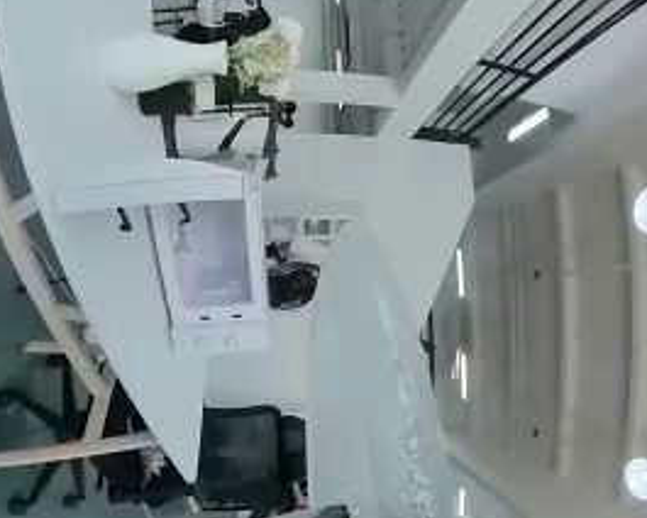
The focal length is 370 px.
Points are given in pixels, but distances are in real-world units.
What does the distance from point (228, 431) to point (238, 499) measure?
32.3 centimetres

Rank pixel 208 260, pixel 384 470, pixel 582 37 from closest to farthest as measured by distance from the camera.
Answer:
pixel 384 470 < pixel 208 260 < pixel 582 37

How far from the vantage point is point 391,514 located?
7.7cm

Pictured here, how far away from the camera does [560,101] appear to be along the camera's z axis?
3.551 meters

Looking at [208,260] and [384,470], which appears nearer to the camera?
[384,470]

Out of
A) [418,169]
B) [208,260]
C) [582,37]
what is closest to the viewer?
[208,260]

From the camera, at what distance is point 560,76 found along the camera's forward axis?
3.130m

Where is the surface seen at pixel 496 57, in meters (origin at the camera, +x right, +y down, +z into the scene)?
(1.506, -1.906, 3.064)

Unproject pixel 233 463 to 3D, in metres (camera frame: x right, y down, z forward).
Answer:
(-0.439, 0.915, 1.519)

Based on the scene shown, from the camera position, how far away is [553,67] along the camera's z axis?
2.951m

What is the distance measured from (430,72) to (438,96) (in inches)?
15.82

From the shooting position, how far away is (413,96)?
356.9 centimetres

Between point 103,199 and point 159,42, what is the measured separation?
0.370 m

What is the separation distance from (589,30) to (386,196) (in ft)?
8.390

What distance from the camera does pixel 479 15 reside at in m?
2.401

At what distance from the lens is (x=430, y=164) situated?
4.385 m

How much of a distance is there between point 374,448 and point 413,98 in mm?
3987

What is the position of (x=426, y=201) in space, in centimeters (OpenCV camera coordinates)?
(118.7, -70.0, 428.7)

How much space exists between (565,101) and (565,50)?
98.9 cm

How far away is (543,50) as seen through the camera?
2.805 metres

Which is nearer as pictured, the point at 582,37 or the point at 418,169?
the point at 582,37

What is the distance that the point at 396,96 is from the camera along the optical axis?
147.74 inches

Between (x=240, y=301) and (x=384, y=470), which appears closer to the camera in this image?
(x=384, y=470)
